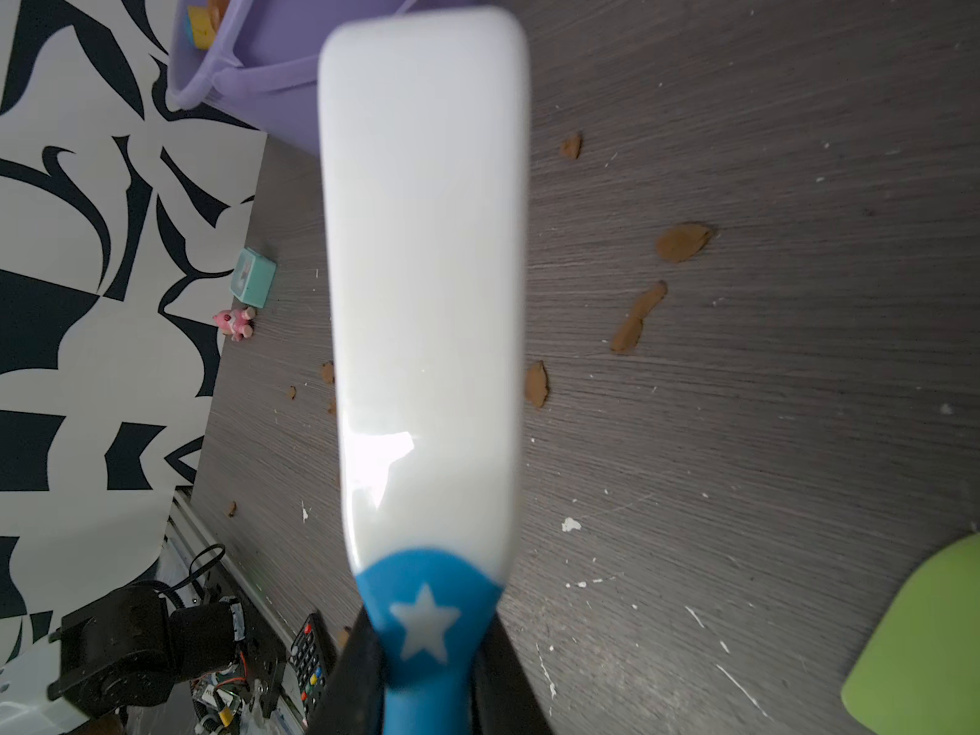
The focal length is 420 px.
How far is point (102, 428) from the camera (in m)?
0.590
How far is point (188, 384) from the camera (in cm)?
64.7
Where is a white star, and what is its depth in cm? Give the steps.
Position in the image: (424, 619)
Edges: (422, 649), (427, 584)
Size in pixels = sqrt((427 - 422)**2 + (649 - 584)**2) = 65 px
True size ~ 1.0 cm
Depth = focal length * true size / size in pixels = 420 * 1.0 / 65 = 6.5 cm
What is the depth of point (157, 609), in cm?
38.8
